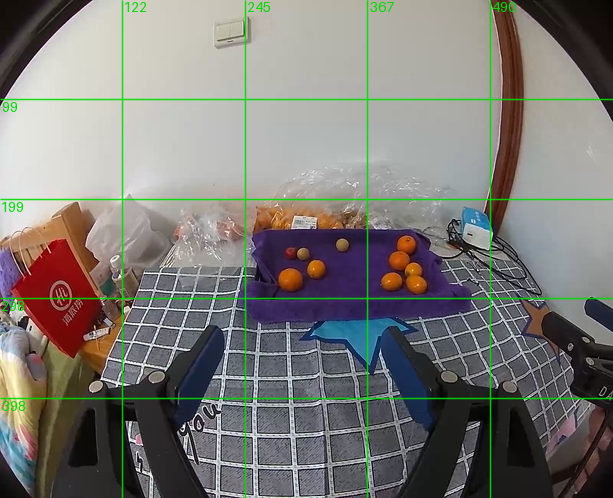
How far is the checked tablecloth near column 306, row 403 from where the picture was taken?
9.5 in.
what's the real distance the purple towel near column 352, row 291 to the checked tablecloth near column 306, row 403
7.9 in.
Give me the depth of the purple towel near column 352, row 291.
15.2 in.
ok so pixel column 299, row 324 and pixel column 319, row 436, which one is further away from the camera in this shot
Pixel column 299, row 324.
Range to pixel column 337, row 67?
16.2 in.
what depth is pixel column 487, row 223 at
19.6 in.
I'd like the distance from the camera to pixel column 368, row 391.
9.8 in.
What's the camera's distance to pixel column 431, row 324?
12.9 in.
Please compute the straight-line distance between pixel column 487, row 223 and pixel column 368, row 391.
22.4 in.
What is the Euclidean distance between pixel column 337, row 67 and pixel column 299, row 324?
22.4 in.
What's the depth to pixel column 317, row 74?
16.7 in.
